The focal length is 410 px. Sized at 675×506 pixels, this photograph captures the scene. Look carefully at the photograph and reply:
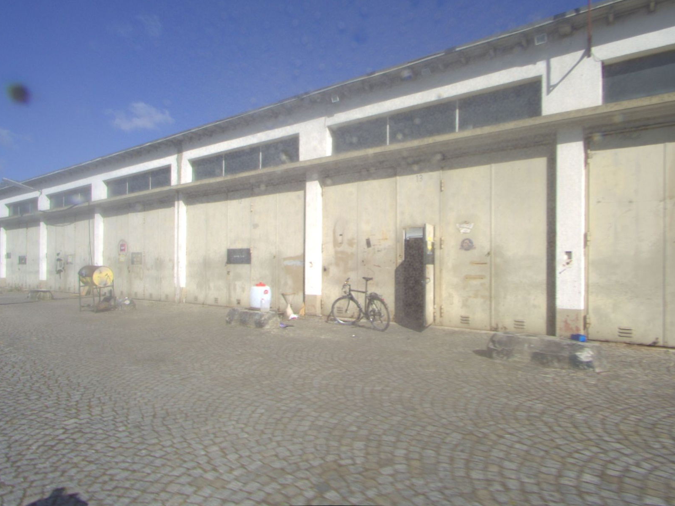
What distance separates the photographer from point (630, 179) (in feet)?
23.6

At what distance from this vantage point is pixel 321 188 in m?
11.0

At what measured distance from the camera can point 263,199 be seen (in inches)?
484

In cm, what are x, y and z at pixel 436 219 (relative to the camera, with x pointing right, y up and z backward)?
(219, 70, -917)

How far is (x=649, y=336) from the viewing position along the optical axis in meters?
6.94

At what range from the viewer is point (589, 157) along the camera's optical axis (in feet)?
24.8

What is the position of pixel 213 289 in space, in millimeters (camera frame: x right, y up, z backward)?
(-4102, -1159, -13594)

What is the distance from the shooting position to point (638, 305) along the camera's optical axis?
7048mm

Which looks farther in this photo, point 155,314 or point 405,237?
point 155,314

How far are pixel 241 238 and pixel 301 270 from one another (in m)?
2.60

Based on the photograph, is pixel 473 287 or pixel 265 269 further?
pixel 265 269

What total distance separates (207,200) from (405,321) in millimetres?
7982

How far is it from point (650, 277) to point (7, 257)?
102ft

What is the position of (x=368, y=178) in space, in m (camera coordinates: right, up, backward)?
(0.76, 1.76, -10.19)

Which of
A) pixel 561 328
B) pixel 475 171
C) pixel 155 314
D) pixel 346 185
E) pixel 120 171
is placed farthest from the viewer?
pixel 120 171

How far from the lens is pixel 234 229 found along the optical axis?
515 inches

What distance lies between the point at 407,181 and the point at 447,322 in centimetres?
319

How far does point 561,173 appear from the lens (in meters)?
7.68

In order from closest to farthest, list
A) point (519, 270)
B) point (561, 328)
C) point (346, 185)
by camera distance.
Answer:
point (561, 328) < point (519, 270) < point (346, 185)

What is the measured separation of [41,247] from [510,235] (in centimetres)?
2316

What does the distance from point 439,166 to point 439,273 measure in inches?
89.0

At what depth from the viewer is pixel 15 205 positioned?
81.0 ft

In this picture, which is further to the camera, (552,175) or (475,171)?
(475,171)
